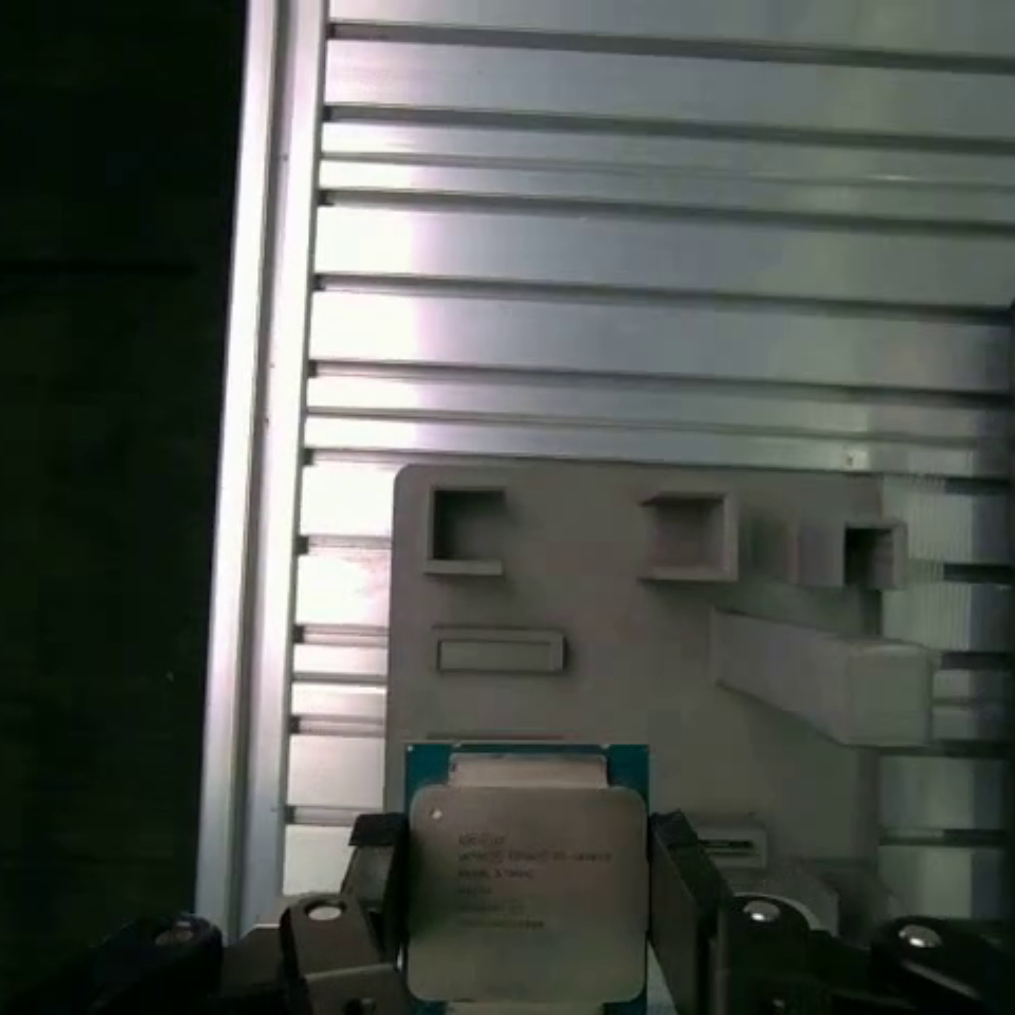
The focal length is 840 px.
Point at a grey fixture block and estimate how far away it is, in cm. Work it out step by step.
Position in the image: (855, 688)
Edges: (814, 726), (830, 632)
Size in pixels = √((830 - 814)² + (726 - 632)²) = 95 px
Physical size ≈ 2.8 cm
Depth = focal length · physical size / size in pixels = 840 · 2.8 / 95 = 24.8 cm
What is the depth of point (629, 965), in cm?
14.6
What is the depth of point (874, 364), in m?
0.38
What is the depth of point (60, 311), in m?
1.22
